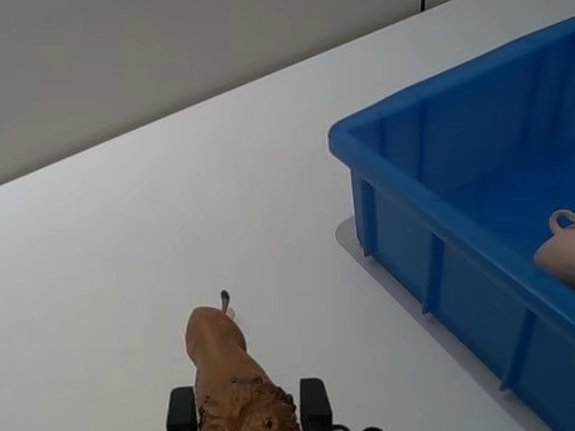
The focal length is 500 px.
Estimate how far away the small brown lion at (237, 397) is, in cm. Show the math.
True size ≈ 2.8 cm
Edges: (198, 403), (283, 391)
Size in pixels = √((283 - 198)² + (403 - 391)²) = 86 px
Distance = focal length · true size / size in pixels = 500 · 2.8 / 86 = 16.3 cm
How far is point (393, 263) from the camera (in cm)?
24.3
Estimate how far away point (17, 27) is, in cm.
35.7
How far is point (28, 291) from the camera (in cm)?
29.5
